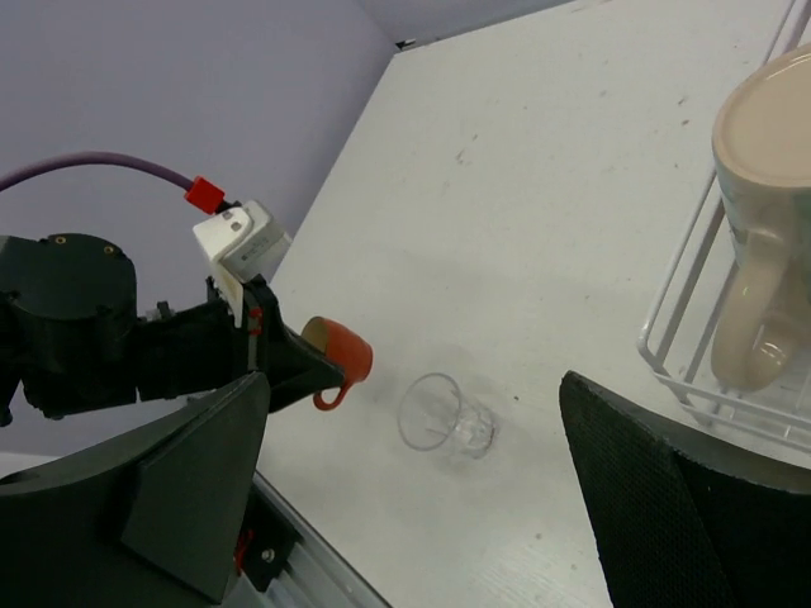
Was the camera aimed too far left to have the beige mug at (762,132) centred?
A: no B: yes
B
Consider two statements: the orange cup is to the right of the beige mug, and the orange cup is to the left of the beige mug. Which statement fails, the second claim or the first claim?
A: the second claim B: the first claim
B
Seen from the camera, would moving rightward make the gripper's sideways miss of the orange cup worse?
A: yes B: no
A
